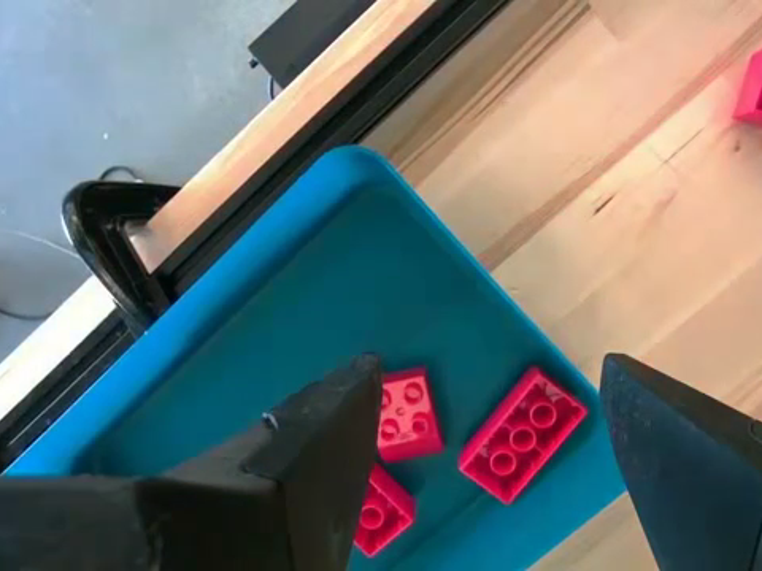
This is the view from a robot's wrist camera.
### quick one: gripper goes right, does it move toward the blue bin near 346,279?
A: No
B: Yes
A

### Determine if the blue bin near 346,279 sits right or left of the red block near 534,421 in the picture.
A: left
B: right
A

### Will moving the gripper forward by 10 cm overshoot the red block near 534,421 at the fingertips?
A: No
B: Yes
A

### Going by the picture alone, is the red block near 534,421 up or down from the blue bin near 346,279? Choose one.
A: up
B: down
B

